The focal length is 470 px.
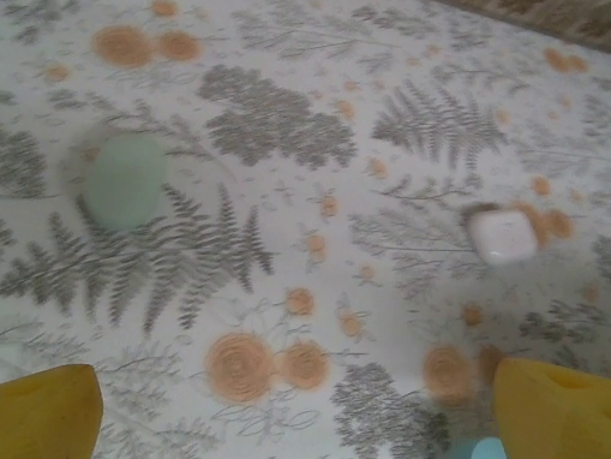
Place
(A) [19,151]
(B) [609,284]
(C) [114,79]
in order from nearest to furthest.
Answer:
(A) [19,151] → (C) [114,79] → (B) [609,284]

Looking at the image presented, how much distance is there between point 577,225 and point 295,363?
1.060 ft

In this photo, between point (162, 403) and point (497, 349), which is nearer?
point (162, 403)

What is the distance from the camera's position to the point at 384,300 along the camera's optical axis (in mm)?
332

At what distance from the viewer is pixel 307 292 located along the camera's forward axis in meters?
0.311

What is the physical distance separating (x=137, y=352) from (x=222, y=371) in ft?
0.160

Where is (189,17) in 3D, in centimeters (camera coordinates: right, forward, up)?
(-9.4, 36.5, 17.0)

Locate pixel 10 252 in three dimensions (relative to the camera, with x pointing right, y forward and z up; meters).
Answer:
(-0.161, 0.248, -0.013)

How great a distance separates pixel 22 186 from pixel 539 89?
517mm

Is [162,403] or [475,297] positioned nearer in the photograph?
[162,403]

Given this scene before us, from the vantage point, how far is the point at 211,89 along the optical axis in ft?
1.133

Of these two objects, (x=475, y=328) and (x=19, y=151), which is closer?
(x=19, y=151)

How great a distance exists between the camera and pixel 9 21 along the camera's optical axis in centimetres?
30.1

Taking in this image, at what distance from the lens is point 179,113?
0.326 m

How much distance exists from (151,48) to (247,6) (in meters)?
0.104

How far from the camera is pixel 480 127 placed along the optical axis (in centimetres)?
45.4

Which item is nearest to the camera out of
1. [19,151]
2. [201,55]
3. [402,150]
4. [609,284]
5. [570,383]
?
[570,383]

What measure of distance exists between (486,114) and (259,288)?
30.8cm

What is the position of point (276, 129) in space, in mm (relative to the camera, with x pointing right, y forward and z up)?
(-22, 355, 77)

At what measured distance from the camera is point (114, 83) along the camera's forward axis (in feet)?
1.033

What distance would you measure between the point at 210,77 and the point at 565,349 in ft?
1.154

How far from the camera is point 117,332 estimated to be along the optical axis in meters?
0.255

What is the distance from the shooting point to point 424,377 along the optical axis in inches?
12.62
